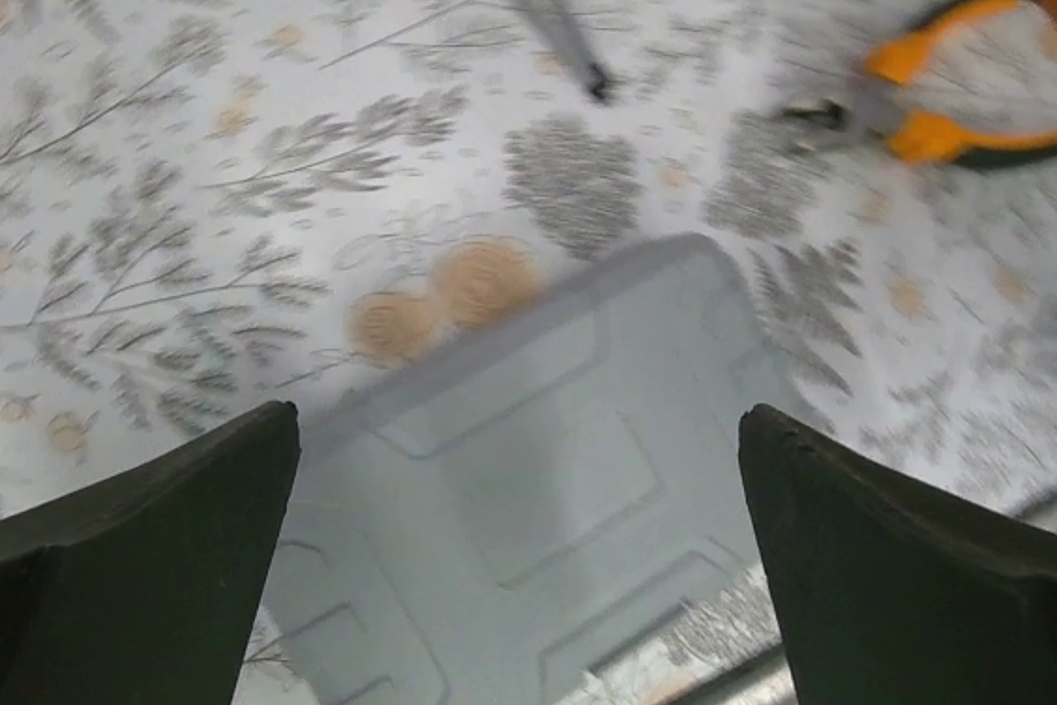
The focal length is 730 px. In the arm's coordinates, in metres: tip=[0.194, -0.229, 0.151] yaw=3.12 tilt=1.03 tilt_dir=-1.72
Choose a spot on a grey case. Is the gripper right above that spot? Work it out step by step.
Grey case: at (514, 509)
Going straight down, the gripper lands at: (460, 427)
Error right in the image ≈ 0.019 m
Error up in the image ≈ -0.026 m
Image right, in the arm's axes = (cos(yaw), sin(yaw)) = (cos(3.12), sin(3.12)) = (-1.000, 0.022)
Image up, in the arm's axes = (-sin(yaw), cos(yaw)) = (-0.022, -1.000)
Move = error right × image right + error up × image up = 0.019 × (-1.000, 0.022) + (-0.026) × (-0.022, -1.000) = (-0.018, 0.026) m
New position = tip + move = (0.194, -0.229) + (-0.018, 0.026) = (0.176, -0.203) m
Distance to move = √((-0.018)² + 0.026²) = 0.032 m
Lined up (within 0.02 m)? 0.032 ≥ 0.02, so no
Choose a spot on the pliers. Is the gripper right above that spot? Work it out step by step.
Pliers: at (917, 134)
Going straight down, the gripper lands at: (460, 427)
Error right in the image ≈ 0.204 m
Error up in the image ≈ 0.129 m
Image right, in the arm's axes = (cos(yaw), sin(yaw)) = (cos(3.12), sin(3.12)) = (-1.000, 0.022)
Image up, in the arm's axes = (-sin(yaw), cos(yaw)) = (-0.022, -1.000)
Move = error right × image right + error up × image up = 0.204 × (-1.000, 0.022) + 0.129 × (-0.022, -1.000) = (-0.207, -0.125) m
New position = tip + move = (0.194, -0.229) + (-0.207, -0.125) = (-0.013, -0.354) m
Distance to move = √((-0.207)² + (-0.125)²) = 0.242 m
Lined up (within 0.02 m)? 0.242 ≥ 0.02, so no
